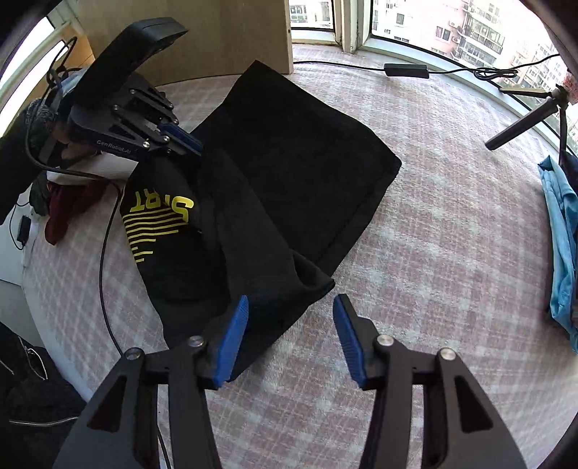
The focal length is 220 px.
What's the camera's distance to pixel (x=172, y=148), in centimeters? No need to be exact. 17 centimeters, roughly.
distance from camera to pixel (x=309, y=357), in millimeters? Maybe 170 millimeters.
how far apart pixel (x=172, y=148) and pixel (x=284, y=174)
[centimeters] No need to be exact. roughly 11 centimeters
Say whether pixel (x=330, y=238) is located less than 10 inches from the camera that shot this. Yep
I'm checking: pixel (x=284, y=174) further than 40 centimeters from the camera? Nope
